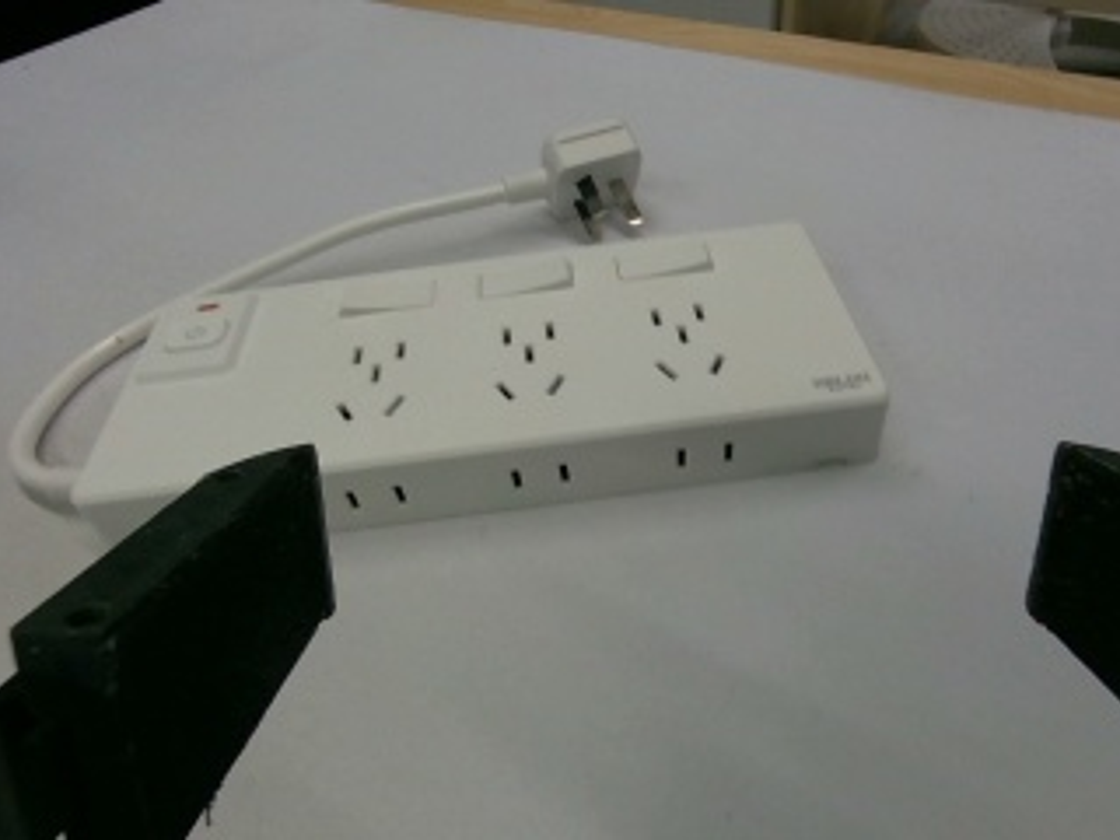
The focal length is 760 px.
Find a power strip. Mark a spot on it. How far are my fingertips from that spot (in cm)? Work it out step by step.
Where the fingertips would meet: at (667, 463), depth: about 11.2 cm
Power strip: at (498, 376), depth: about 20.9 cm
Forward = object depth - fingertip depth = 20.9 - 11.2 = 9.7 cm
Right of the fingertips: about -3.9 cm
Down from the fingertips: about -1.8 cm
Straight-line distance = sqrt(forward^2 + right^2 + down^2) = sqrt(9.7^2 + (-3.9)^2 + (-1.8)^2) = 10.6 cm
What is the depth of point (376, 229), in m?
0.282
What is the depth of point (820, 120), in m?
0.350
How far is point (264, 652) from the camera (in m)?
0.079
